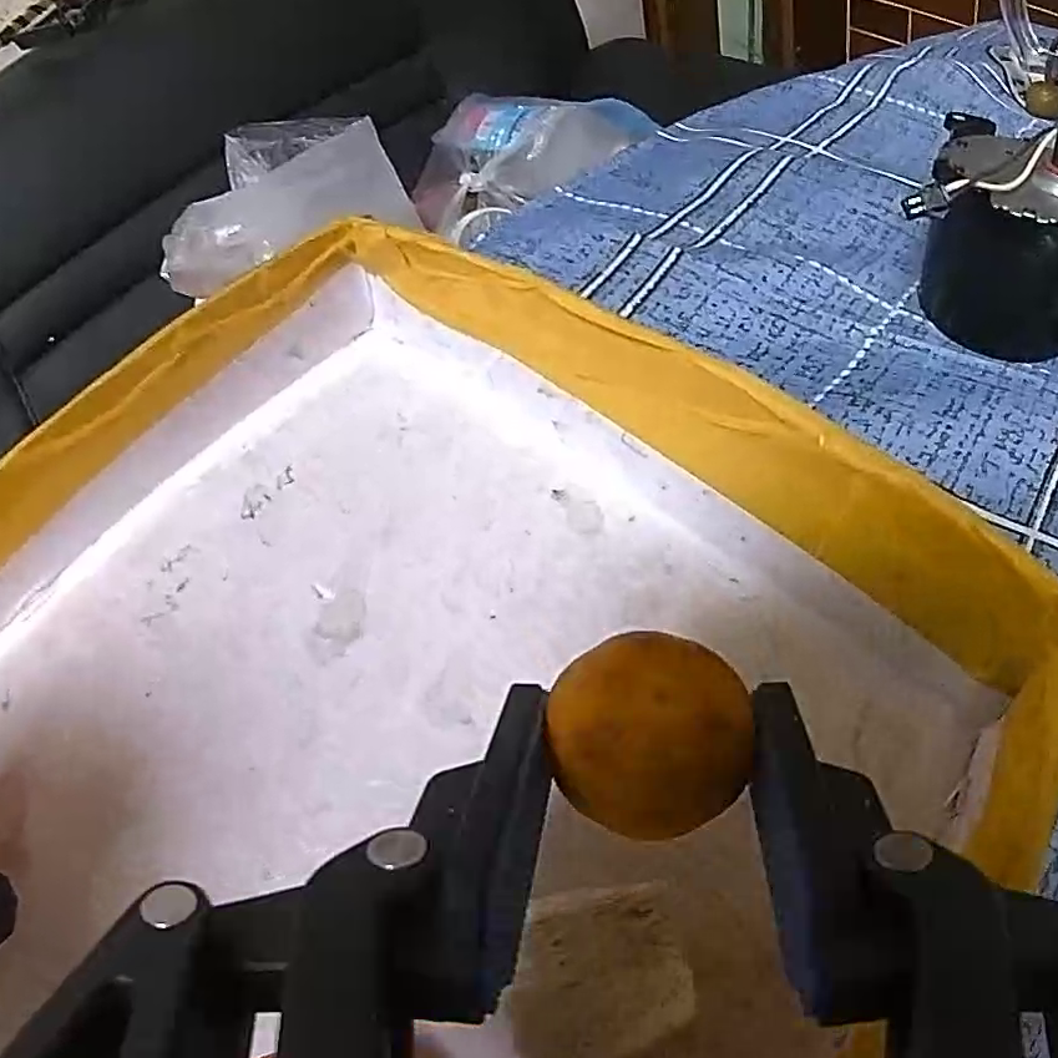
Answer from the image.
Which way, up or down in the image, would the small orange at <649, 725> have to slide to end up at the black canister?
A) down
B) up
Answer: B)
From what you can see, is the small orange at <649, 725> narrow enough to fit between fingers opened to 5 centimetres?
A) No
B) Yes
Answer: B)
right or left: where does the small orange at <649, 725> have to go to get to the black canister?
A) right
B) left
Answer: A)
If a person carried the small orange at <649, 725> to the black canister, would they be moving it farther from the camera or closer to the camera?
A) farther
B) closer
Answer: A)
